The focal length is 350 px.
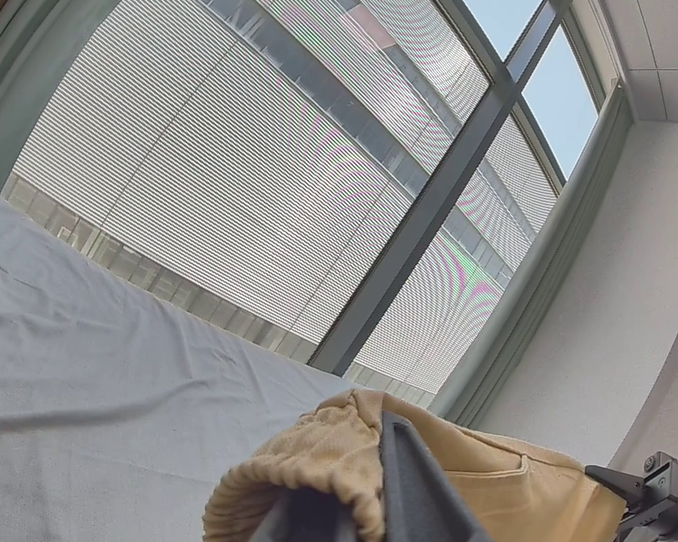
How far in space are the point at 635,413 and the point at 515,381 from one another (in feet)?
2.334

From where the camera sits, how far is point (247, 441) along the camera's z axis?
2.165 ft

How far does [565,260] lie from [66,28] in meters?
2.549

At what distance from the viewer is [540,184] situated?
1937 millimetres

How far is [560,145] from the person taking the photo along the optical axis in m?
1.948

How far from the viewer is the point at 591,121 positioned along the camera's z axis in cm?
208.7

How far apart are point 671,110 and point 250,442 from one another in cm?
311.8

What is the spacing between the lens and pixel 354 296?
157.5 centimetres

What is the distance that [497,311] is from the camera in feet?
5.990

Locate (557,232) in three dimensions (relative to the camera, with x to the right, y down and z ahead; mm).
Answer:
(1277, -206, 1830)

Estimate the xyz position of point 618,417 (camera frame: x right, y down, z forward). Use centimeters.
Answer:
(142.6, 80.5, 145.2)

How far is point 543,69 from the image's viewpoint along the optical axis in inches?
66.98

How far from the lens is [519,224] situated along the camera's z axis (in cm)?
189.4

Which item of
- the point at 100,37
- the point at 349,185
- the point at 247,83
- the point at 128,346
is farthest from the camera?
the point at 349,185

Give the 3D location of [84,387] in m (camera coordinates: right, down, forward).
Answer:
(-0.398, 0.191, 0.479)

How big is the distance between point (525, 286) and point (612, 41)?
67.28 inches

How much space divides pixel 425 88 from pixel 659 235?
172.4cm

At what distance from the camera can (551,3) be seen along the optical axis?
155.7cm

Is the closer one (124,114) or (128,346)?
(128,346)

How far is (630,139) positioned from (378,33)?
2.186 metres

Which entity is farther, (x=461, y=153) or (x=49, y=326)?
(x=461, y=153)

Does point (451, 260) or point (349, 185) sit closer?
point (349, 185)

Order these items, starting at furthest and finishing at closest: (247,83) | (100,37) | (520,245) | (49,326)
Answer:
1. (520,245)
2. (247,83)
3. (100,37)
4. (49,326)
